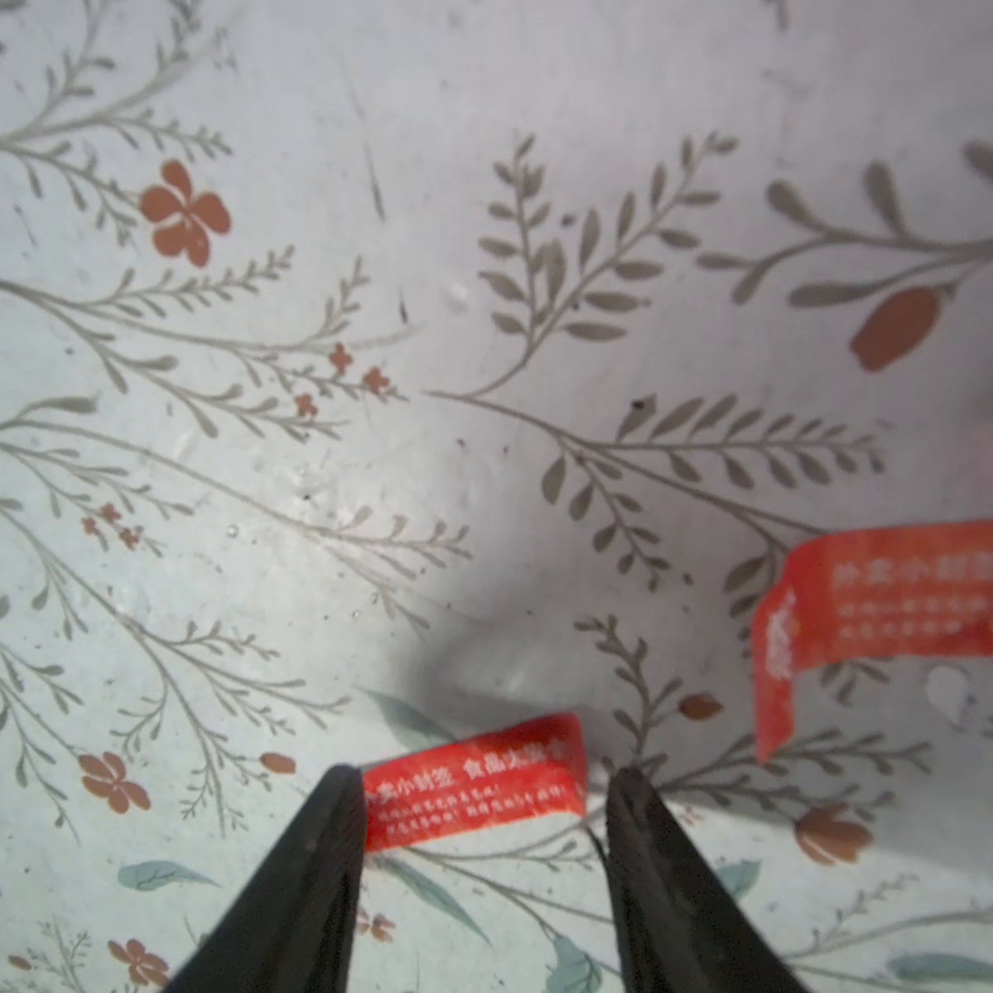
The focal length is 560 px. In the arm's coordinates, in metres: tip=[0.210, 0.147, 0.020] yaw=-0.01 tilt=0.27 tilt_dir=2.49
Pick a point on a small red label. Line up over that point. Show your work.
Small red label: at (469, 795)
Spot straight below the gripper: (500, 750)
Offset right in the image ~ -0.006 m
Offset up in the image ~ -0.011 m
Image right, in the arm's axes = (cos(yaw), sin(yaw)) = (cos(-0.01), sin(-0.01)) = (1.000, -0.010)
Image up, in the arm's axes = (-sin(yaw), cos(yaw)) = (0.010, 1.000)
Move = offset right * image right + offset up * image up = -0.006 * (1.000, -0.010) + (-0.011) * (0.010, 1.000) = (-0.006, -0.011) m
New position = tip + move = (0.210, 0.147) + (-0.006, -0.011) = (0.204, 0.136) m
Distance to move = sqrt((-0.006)**2 + (-0.011)**2) = 0.013 m
Lined up before moving (within 0.02 m)? 0.013 < 0.02, so yes
